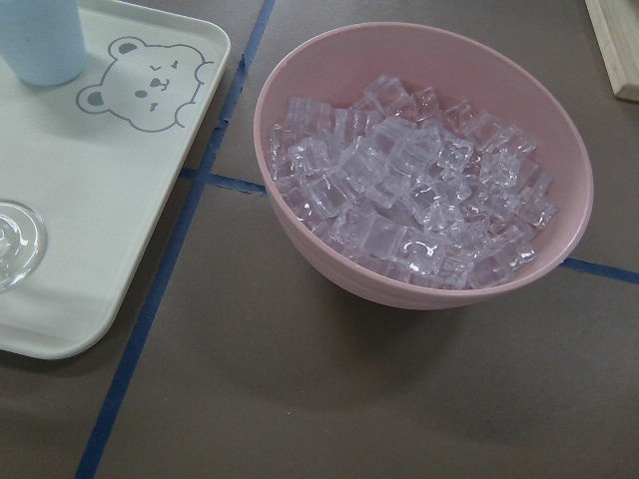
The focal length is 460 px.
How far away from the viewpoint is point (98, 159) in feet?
1.14

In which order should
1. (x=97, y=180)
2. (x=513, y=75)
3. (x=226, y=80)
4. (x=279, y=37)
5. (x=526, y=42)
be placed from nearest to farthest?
(x=513, y=75) → (x=97, y=180) → (x=226, y=80) → (x=279, y=37) → (x=526, y=42)

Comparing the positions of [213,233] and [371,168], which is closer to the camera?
[371,168]

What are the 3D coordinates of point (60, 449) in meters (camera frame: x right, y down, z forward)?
(-0.144, 0.115, 0.256)

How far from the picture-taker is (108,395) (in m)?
0.27

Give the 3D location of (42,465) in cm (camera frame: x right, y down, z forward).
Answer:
(-15.1, 12.2, 25.1)

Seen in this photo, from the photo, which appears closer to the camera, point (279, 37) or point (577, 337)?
point (577, 337)

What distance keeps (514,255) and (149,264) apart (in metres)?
0.24

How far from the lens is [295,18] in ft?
1.49

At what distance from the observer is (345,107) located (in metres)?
0.34

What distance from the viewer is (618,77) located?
459mm

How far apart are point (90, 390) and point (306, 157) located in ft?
0.62

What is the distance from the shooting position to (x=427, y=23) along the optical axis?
1.569ft

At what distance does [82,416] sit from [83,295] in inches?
2.93

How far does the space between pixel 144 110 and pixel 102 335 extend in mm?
188

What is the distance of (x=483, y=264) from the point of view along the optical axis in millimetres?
280

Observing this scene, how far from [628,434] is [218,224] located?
310 mm

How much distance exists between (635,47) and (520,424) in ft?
1.37

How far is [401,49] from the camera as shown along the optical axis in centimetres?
33.0

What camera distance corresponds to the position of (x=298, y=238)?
25.2 centimetres

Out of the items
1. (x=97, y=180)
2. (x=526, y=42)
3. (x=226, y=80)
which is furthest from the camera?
(x=526, y=42)

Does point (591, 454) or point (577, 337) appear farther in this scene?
point (577, 337)

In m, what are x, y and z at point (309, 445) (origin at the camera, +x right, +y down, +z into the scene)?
(-0.006, 0.120, 0.274)
